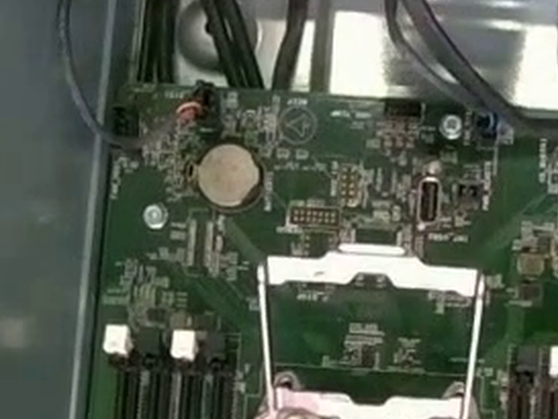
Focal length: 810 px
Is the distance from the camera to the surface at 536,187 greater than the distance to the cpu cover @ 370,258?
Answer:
yes
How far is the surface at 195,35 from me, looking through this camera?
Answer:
about 297 millimeters
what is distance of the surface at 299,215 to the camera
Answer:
about 267 millimeters
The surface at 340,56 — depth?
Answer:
about 287 millimeters
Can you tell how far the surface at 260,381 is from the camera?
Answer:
about 262 millimeters
